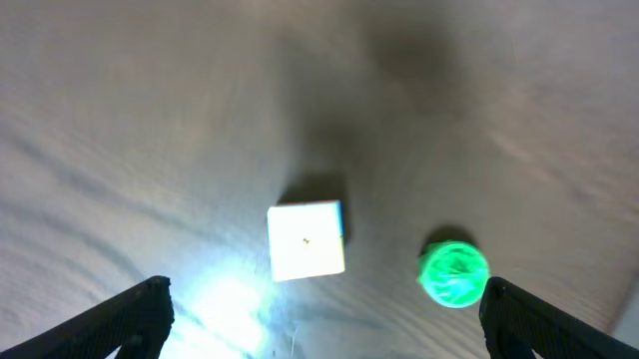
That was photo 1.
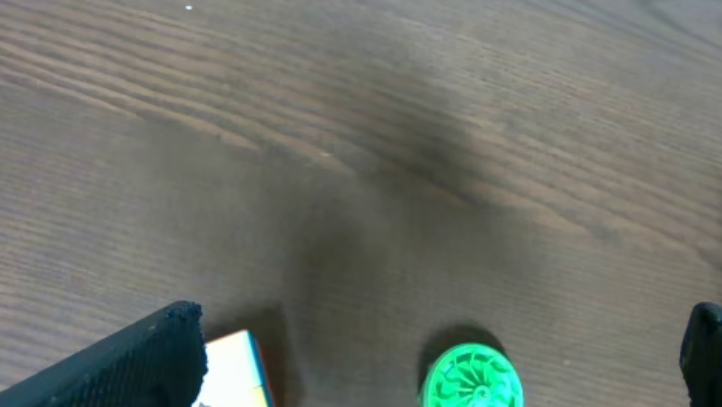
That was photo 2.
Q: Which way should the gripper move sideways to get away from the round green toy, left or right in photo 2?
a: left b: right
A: a
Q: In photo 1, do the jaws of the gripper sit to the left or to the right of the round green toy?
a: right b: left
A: b
